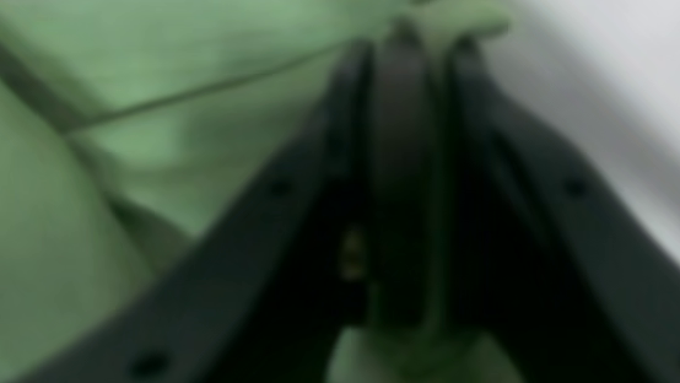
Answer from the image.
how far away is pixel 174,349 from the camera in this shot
65 mm
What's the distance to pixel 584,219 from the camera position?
76 mm
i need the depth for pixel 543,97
138 mm
